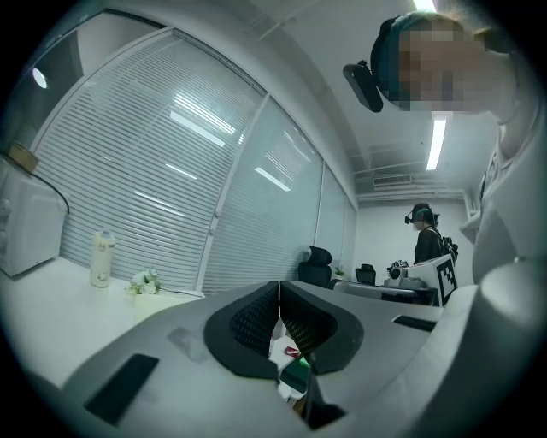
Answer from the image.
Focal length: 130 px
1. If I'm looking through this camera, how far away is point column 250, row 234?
83.5 centimetres
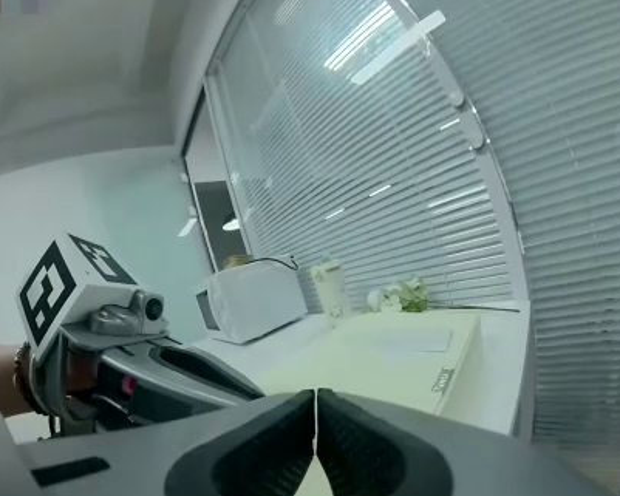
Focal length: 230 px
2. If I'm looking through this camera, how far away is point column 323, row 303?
63.1 centimetres
